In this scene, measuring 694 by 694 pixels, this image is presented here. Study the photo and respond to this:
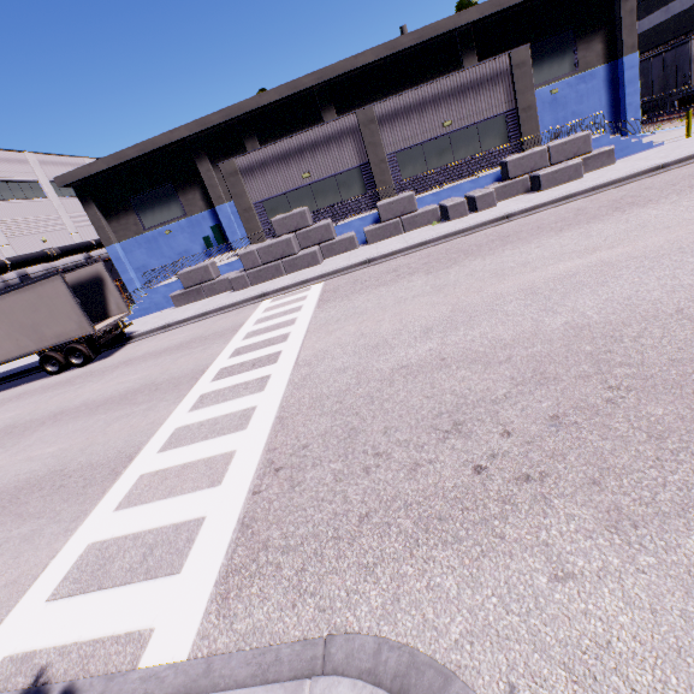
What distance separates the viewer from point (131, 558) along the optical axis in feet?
16.2

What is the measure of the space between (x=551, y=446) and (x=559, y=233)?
31.9ft

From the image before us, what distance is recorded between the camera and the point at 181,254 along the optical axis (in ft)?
104

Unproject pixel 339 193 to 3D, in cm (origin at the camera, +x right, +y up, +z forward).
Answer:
(-42, 884, 2191)

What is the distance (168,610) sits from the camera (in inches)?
160

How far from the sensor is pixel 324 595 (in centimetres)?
365

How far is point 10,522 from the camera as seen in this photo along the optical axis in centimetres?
674

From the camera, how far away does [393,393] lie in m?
6.50

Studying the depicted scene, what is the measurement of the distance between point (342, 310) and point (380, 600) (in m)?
9.09

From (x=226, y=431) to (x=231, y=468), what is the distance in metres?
1.29

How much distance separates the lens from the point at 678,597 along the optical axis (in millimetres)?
2781

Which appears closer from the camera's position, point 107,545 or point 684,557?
point 684,557

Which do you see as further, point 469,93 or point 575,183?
point 469,93

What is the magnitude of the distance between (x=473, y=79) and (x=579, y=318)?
18.5 m

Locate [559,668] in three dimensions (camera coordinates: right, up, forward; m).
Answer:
(1.44, -2.17, 2.64)

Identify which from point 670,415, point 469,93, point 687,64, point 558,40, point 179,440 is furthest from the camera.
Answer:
point 687,64

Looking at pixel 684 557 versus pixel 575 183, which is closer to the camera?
pixel 684 557

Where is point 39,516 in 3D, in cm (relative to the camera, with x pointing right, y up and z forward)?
(-527, -289, 661)

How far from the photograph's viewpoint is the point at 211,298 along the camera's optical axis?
21.0 meters

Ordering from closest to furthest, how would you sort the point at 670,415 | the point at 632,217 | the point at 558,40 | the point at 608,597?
the point at 608,597 < the point at 670,415 < the point at 632,217 < the point at 558,40

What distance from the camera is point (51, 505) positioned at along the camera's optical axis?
268 inches

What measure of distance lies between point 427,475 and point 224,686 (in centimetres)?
271

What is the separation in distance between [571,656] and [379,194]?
20.5 metres
